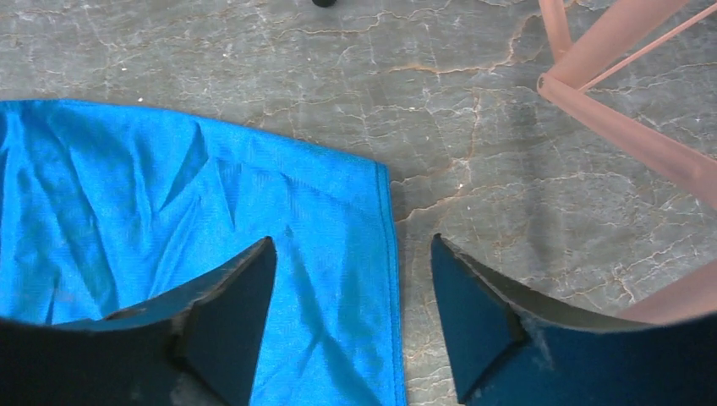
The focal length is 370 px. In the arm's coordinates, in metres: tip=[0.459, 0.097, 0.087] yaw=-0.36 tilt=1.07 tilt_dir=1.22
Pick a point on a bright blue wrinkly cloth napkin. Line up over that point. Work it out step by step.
Bright blue wrinkly cloth napkin: pixel (148, 189)
Going straight down, the gripper lands at: (356, 254)
Gap right in the picture: about -0.134 m
Gap up in the picture: about 0.041 m
Picture right, in the arm's axes = (cos(yaw), sin(yaw)) = (cos(-0.36), sin(-0.36)) = (0.936, -0.352)
Picture up, in the arm's axes = (-sin(yaw), cos(yaw)) = (0.352, 0.936)
Move = gap right * picture right + gap up * picture up = -0.134 * (0.936, -0.352) + 0.041 * (0.352, 0.936) = (-0.111, 0.086) m
Target = tip + move = (0.459, 0.097) + (-0.111, 0.086) = (0.348, 0.183) m
Length of the move = sqrt((-0.111)^2 + 0.086^2) = 0.140 m
Lined up already (within 0.02 m)? 0.140 >= 0.02, so no
